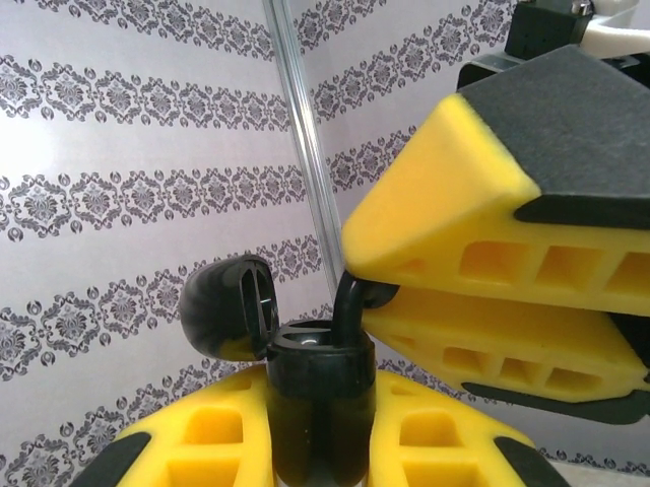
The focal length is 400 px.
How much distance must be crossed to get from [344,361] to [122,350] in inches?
19.14

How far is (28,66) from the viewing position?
447 mm

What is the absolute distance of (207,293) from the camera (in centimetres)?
7.7

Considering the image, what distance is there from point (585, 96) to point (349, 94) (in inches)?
26.80

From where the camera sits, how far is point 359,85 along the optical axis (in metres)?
0.69

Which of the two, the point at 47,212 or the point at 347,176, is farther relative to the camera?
the point at 347,176

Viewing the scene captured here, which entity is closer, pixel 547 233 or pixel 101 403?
pixel 547 233

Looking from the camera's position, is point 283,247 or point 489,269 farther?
point 283,247

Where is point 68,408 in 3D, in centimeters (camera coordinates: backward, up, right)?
(-42.5, -17.4, -26.9)

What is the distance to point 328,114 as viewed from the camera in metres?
0.74

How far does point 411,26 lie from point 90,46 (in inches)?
18.03

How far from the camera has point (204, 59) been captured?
2.079 feet

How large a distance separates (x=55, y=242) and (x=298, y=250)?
38.7cm

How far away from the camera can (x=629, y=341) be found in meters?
0.08

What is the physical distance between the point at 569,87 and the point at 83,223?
0.51 metres

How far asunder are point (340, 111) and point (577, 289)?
2.308 feet

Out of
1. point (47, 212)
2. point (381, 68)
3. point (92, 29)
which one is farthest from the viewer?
point (381, 68)

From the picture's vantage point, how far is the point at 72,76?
1.577ft

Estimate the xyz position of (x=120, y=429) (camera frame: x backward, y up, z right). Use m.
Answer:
(-0.461, -0.213, -0.231)

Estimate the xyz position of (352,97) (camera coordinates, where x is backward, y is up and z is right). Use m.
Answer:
(-0.703, 0.263, 0.061)

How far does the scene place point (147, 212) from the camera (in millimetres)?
527

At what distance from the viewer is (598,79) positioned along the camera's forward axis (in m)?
0.07

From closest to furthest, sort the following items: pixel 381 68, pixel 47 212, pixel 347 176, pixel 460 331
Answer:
pixel 460 331 < pixel 47 212 < pixel 381 68 < pixel 347 176
